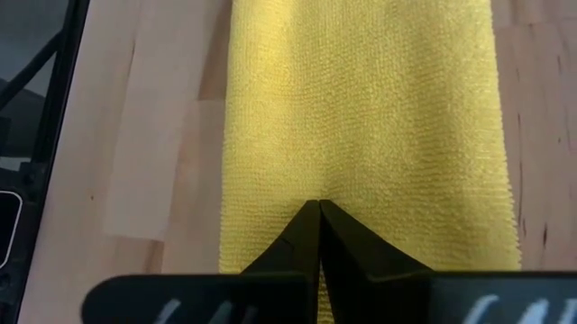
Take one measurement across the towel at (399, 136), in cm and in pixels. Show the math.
Real size: about 10.1 cm
Endpoints: (224, 136), (503, 136)
Size in pixels = 503 - 224 = 279 px
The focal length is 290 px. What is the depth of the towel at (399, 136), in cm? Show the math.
Distance = focal length * real size / size in pixels = 290 * 10.1 / 279 = 10.5 cm
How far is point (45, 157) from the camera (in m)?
0.174
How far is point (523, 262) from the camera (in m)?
0.089
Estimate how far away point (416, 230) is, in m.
0.097
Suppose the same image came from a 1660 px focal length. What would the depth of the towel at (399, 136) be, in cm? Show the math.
Distance = focal length * real size / size in pixels = 1660 * 10.1 / 279 = 60.1 cm
